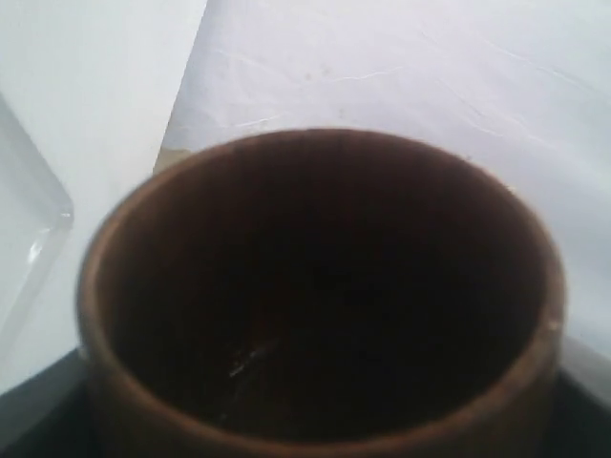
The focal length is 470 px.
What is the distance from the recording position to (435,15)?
683 mm

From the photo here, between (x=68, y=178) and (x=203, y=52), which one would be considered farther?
(x=203, y=52)

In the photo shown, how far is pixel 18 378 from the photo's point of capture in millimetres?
372

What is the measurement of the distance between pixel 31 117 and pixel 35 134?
0.013m

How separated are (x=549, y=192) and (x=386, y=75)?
0.901 ft

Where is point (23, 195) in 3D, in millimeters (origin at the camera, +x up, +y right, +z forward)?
(10, -216, 365)

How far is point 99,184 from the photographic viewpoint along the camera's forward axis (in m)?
0.476

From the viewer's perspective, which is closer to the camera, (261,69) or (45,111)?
(45,111)

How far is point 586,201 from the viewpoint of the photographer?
56.5cm

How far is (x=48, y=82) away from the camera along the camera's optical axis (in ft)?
1.250

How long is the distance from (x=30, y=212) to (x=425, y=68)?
53.0 cm

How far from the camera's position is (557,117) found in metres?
0.593

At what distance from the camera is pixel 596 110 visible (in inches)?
22.73

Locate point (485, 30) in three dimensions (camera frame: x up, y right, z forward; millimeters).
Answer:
(243, 248, 650)

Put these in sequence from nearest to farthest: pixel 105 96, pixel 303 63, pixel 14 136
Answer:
1. pixel 14 136
2. pixel 105 96
3. pixel 303 63

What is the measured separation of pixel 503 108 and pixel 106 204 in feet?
1.650

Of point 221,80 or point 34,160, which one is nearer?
point 34,160

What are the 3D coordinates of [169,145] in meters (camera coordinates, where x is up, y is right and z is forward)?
(0.086, -0.187, 0.654)

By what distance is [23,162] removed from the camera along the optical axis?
36.0 cm

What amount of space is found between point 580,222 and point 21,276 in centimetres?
59.0

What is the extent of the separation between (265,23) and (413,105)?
28.1 centimetres

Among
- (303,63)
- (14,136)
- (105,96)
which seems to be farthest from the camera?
(303,63)

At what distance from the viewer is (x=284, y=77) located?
28.40 inches
